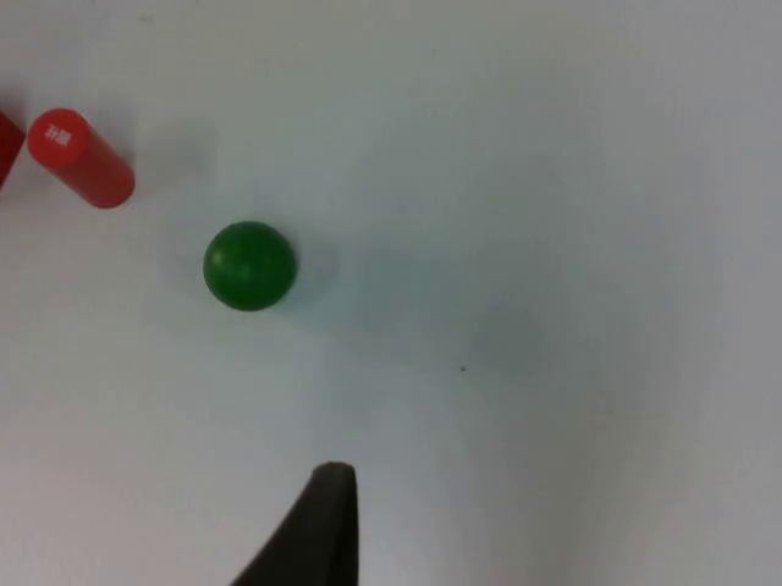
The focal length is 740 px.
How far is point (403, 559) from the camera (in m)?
0.35
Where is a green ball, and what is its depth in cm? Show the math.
Location: (249, 266)
Opposite edges: (217, 234), (281, 298)
Size in pixels = √((281 - 217)² + (298 - 234)²) = 91 px
Real size ≈ 4.3 cm
Depth = focal length × real size / size in pixels = 740 × 4.3 / 91 = 35.0 cm
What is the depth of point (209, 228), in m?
0.39
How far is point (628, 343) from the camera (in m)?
0.37
